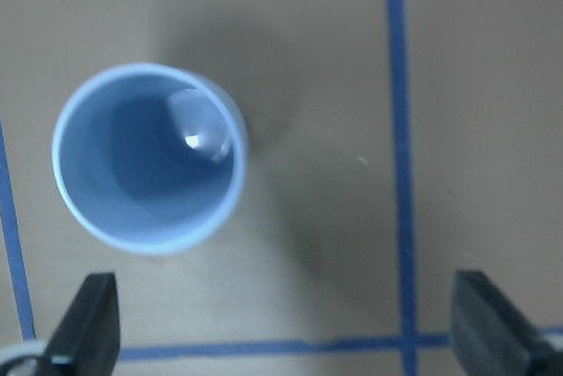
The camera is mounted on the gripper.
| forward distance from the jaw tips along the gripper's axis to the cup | 6.5 inches |
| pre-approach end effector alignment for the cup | Left: 2.7 inches and up: 0.4 inches |
